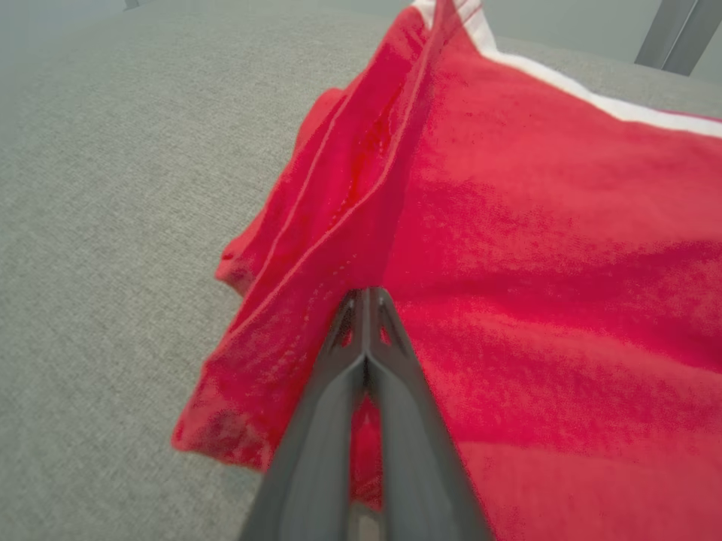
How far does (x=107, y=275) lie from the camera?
0.485 ft

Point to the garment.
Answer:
[584,263]

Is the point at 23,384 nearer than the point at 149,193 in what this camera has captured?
Yes

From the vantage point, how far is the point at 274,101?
222 mm

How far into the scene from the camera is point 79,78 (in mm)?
264

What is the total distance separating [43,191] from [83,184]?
0.021 meters

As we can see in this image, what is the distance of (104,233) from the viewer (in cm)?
16.3

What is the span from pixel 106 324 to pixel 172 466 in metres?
0.061

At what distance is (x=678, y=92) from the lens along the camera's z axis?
206 millimetres

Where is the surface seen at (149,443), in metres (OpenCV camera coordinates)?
(-0.065, 0.054, 0.111)

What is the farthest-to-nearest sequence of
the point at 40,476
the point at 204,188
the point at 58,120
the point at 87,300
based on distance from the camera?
the point at 58,120 > the point at 204,188 > the point at 87,300 > the point at 40,476

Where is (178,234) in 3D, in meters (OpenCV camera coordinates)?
(-0.080, -0.016, 0.158)

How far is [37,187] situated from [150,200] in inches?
2.78

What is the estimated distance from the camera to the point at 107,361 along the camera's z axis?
12.6 cm

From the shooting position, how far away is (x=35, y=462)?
0.355 ft

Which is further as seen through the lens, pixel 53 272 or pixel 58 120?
pixel 58 120

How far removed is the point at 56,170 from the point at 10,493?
164 mm

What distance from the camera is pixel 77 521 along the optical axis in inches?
3.88
